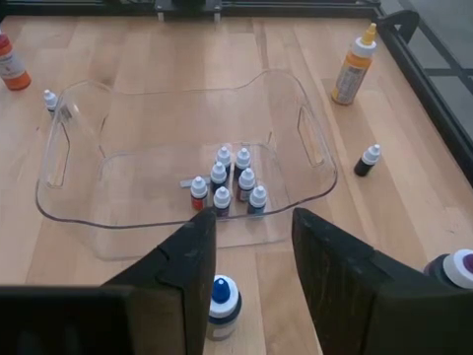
wrist image vertical delta from the gripper's centerline to the purple-tipped bottle @ (461, 269) (centimetres; positive means up) ... -10.1
the purple-tipped bottle @ (461, 269) left/right of gripper ... right
the purple-tipped bottle @ (461, 269) axial distance ahead of gripper (centimetres) ... 11.6
